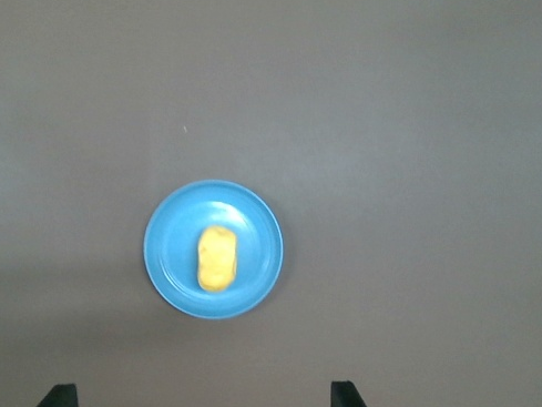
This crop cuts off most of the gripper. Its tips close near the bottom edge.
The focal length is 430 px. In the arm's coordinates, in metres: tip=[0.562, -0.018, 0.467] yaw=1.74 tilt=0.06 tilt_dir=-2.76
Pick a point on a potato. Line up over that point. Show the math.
Potato: at (216, 260)
Going straight down, the gripper lands at: (226, 260)
Gap right in the image ≈ -0.013 m
Gap up in the image ≈ 0.000 m
Image right, in the arm's axes = (cos(yaw), sin(yaw)) = (cos(1.74), sin(1.74)) = (-0.168, 0.986)
Image up, in the arm's axes = (-sin(yaw), cos(yaw)) = (-0.986, -0.168)
Move = gap right × image right + gap up × image up = -0.013 × (-0.168, 0.986) + 0.000 × (-0.986, -0.168) = (0.002, -0.013) m
New position = tip + move = (0.562, -0.018) + (0.002, -0.013) = (0.564, -0.031) m
Length of the move = √(0.002² + (-0.013)²) = 0.013 m
Lined up to begin with (within 0.02 m)? 0.013 < 0.02, so yes
